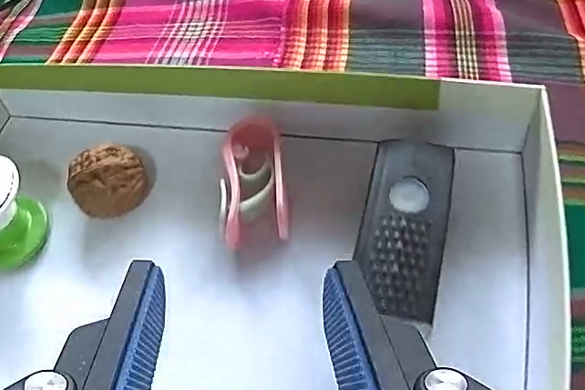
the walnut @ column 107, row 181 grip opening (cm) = 2.9
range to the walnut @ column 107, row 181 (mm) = 201
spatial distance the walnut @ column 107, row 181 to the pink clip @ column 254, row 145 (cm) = 5.5
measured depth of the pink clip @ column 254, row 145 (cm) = 20.2
